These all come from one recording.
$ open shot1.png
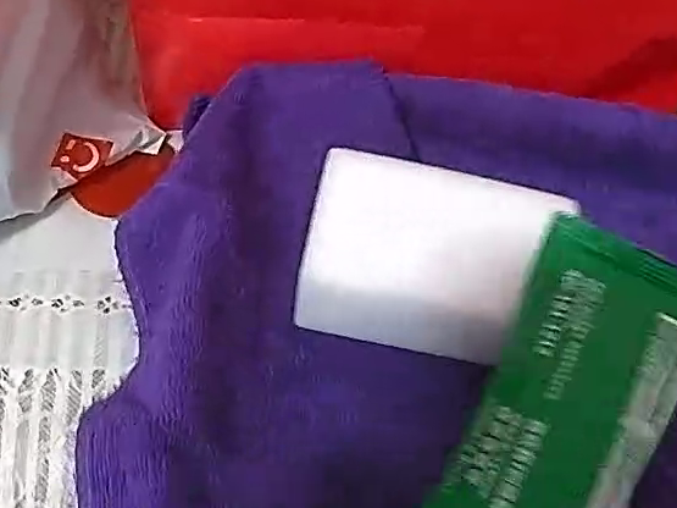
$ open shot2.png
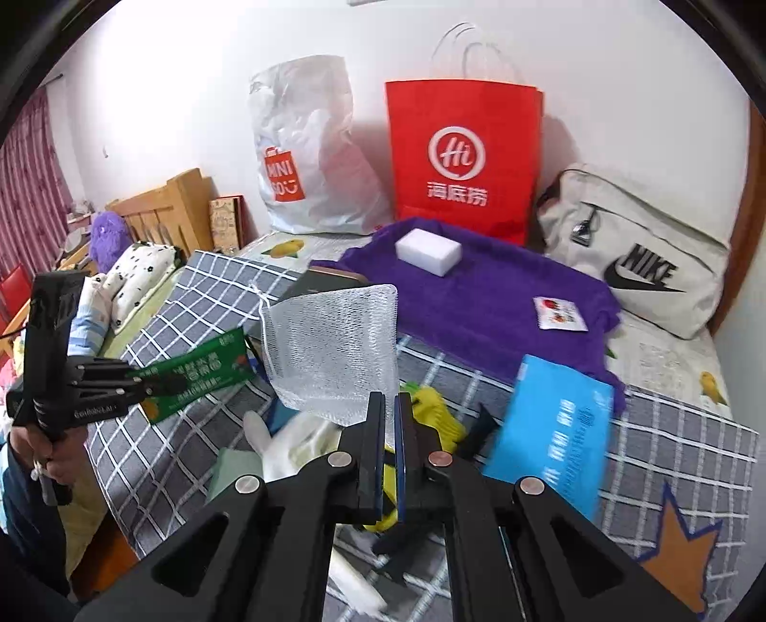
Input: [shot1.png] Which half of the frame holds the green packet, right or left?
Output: right
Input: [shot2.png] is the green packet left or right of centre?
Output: left
